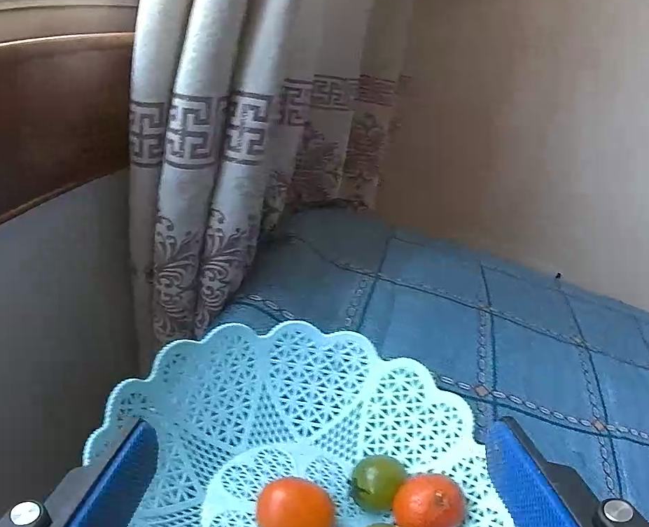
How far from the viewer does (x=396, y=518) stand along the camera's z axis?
0.192 meters

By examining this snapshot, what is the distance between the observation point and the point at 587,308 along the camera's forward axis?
1.635 ft

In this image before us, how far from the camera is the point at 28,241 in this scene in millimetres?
247

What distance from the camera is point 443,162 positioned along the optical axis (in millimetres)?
1133

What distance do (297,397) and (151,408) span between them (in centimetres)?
9.6

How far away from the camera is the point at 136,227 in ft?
1.036

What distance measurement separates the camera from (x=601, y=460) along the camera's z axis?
0.281m

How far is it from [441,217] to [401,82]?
393mm

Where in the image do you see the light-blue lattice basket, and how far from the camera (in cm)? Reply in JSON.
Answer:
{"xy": [253, 399], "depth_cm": 26.2}

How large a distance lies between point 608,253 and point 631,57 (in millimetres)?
580

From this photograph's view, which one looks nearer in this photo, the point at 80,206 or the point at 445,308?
the point at 80,206

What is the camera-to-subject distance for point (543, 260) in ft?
3.790

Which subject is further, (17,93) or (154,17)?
(154,17)

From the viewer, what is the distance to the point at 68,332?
0.980 ft

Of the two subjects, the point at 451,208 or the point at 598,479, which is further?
the point at 451,208

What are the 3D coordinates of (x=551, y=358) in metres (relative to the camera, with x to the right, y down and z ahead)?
(0.229, 0.091, 0.384)

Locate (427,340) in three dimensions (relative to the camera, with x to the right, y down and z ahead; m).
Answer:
(0.092, 0.068, 0.373)

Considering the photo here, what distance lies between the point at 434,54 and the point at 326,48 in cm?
64.5
